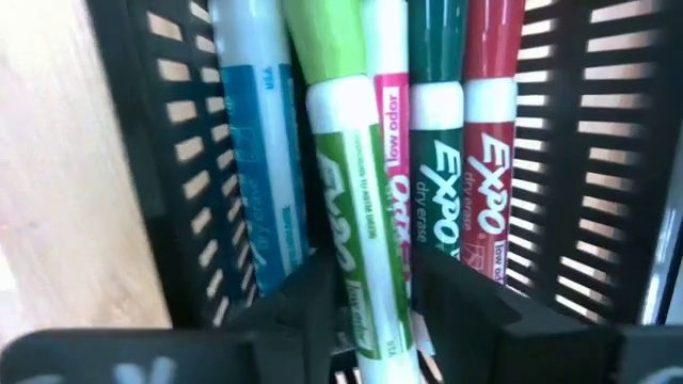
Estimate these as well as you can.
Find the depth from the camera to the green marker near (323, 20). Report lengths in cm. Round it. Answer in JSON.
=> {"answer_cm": 7}
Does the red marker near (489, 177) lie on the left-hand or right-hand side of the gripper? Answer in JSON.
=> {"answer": "right"}
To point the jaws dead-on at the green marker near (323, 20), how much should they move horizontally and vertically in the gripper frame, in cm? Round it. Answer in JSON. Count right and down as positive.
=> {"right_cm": -1, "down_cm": -6}
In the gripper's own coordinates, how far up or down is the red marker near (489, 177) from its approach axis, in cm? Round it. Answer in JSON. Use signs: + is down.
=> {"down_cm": -2}
